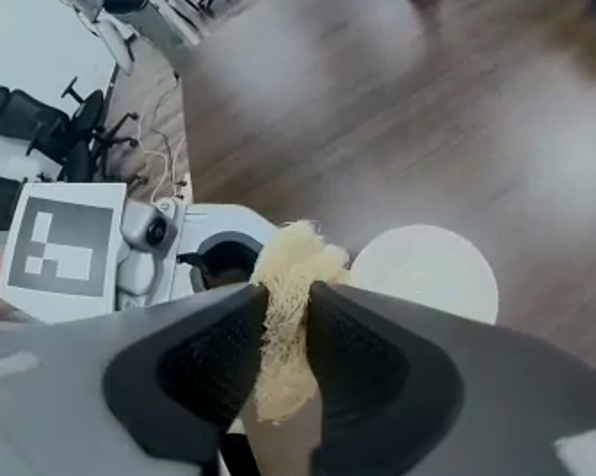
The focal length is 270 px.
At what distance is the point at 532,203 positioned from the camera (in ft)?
0.632

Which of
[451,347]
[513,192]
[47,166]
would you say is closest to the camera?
[451,347]

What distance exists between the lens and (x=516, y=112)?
205mm

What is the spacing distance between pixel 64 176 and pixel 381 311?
213.8cm

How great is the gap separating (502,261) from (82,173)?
192.9 cm

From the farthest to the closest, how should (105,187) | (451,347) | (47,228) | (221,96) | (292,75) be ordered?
(221,96)
(292,75)
(105,187)
(47,228)
(451,347)

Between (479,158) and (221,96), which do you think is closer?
(479,158)

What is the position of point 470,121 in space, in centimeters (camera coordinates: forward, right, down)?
(22.5, 17.6, -10.6)

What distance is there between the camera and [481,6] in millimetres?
229

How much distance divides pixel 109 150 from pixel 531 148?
285.3cm

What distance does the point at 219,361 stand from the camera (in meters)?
0.085

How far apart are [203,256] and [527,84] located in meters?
0.346

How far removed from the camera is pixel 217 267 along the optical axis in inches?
7.84

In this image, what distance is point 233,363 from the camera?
0.095 meters

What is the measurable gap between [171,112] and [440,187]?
215.4 cm

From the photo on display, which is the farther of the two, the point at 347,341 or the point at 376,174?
the point at 376,174

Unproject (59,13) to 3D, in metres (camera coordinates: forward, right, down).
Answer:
(1.896, -3.122, -2.562)

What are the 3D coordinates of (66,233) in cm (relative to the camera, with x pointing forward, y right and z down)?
(12.2, -12.3, 0.6)

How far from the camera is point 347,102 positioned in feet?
0.949

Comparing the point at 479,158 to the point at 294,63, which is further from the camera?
the point at 294,63

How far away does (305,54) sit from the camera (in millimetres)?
336

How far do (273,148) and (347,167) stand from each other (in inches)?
4.08

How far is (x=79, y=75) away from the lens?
2.210 m
